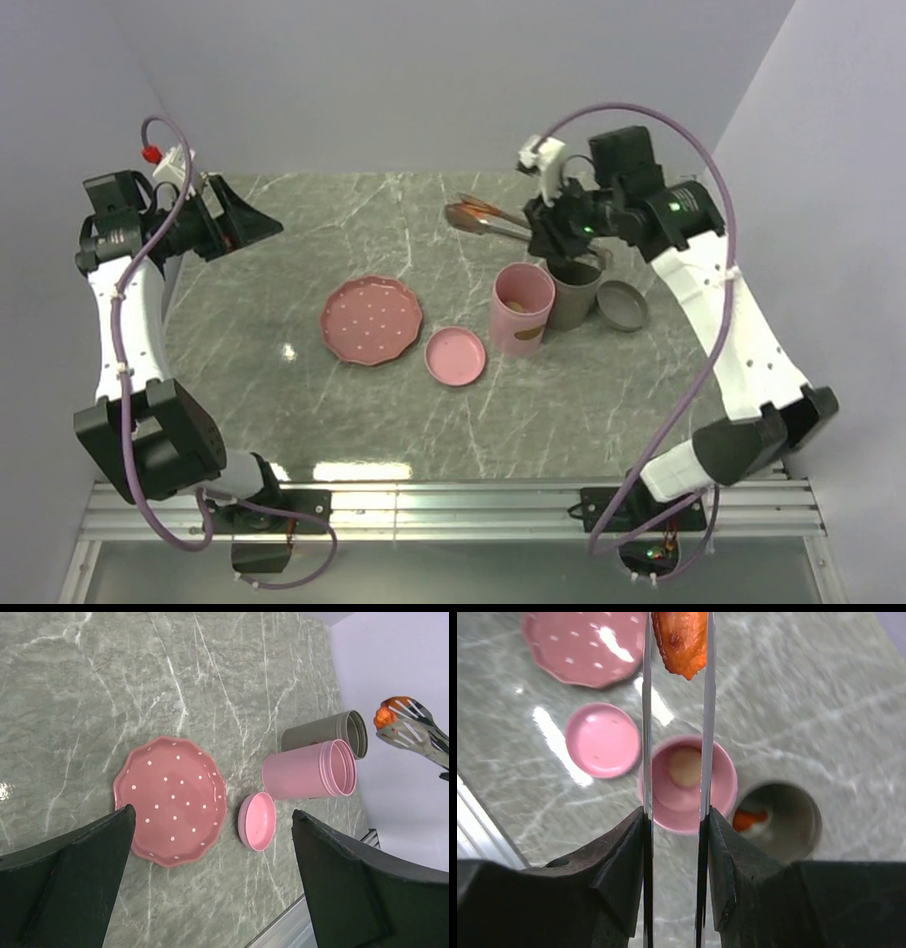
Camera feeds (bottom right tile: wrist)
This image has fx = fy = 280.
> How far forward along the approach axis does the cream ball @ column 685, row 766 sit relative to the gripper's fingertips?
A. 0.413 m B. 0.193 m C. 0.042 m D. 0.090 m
B
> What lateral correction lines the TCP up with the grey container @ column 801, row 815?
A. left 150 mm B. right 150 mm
B
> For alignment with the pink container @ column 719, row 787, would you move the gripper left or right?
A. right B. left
A
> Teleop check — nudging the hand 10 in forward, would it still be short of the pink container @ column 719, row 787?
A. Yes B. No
B
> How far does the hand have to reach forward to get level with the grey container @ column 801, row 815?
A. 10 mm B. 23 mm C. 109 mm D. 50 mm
C
